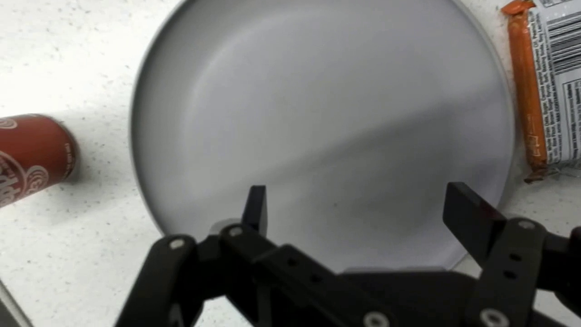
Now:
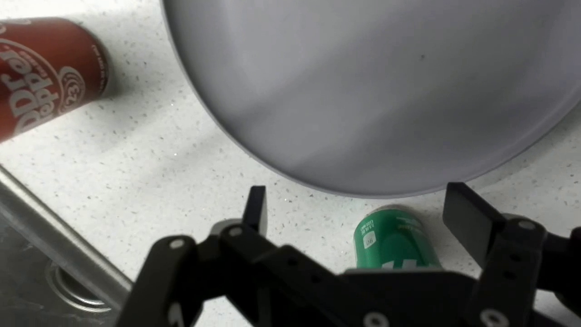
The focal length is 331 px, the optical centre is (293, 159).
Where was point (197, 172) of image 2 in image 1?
[133, 258]
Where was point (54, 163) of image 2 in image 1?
[5, 226]
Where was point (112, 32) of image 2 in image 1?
[86, 133]
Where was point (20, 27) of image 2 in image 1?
[4, 132]
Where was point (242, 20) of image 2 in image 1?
[194, 147]
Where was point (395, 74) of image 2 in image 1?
[312, 211]
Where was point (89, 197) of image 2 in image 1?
[29, 261]
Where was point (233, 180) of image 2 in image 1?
hidden
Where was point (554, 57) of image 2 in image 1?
[438, 225]
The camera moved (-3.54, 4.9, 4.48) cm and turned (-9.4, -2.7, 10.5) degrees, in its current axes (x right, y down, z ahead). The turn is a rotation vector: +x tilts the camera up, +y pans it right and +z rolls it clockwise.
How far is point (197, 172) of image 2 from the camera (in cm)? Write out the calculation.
Same point in image 1: (133, 258)
Lens distortion: small
Corrected for the turn = (133, 258) rotated by (9.4, 2.7, -10.5) degrees = (172, 224)
Disparity in y = 224 - 172 = 52 px
Pixels from centre = 224 - 159 = 65 px
Depth = (focal length * move down - pixels from centre * move ahead) / disparity = (331 * 4.9 - 65 * 4.48) / 52 = (1621.9 - 291.2) / 52 = 1330.7 / 52 = 25.6 cm
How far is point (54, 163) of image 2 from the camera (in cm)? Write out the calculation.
Same point in image 1: (5, 226)
Lens distortion: small
Corrected for the turn = (5, 226) rotated by (9.4, 2.7, -10.5) degrees = (50, 216)
Disparity in y = 216 - 163 = 53 px
Pixels from centre = 216 - 159 = 57 px
Depth = (focal length * move down - pixels from centre * move ahead) / disparity = (331 * 4.9 - 57 * 4.48) / 53 = (1621.9 - 255.36) / 53 = 1366.54 / 53 = 25.8 cm
